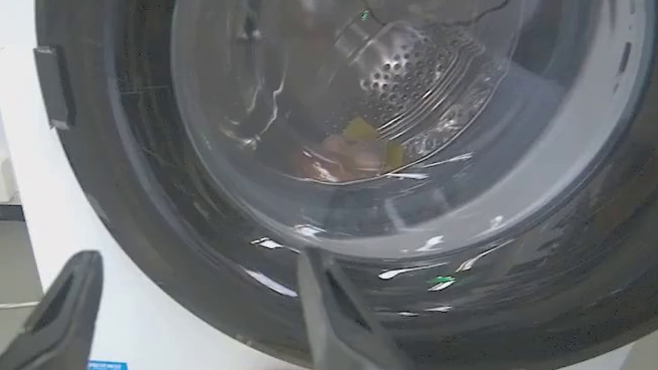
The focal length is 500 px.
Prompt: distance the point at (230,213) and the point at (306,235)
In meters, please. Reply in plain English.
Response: The vector from the point at (230,213) to the point at (306,235) has a length of 0.075 m.

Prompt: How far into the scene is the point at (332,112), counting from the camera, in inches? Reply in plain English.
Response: The distance from the camera to the point at (332,112) is 17.8 in.

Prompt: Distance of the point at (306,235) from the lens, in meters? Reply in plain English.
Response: The z-distance from the camera to the point at (306,235) is 0.462 m.

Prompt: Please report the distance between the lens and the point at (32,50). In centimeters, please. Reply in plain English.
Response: The range from the camera to the point at (32,50) is 33.0 cm.

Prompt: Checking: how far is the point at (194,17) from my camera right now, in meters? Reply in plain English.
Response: The z-distance from the camera to the point at (194,17) is 0.386 m.

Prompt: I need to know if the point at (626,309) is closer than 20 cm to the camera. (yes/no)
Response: no

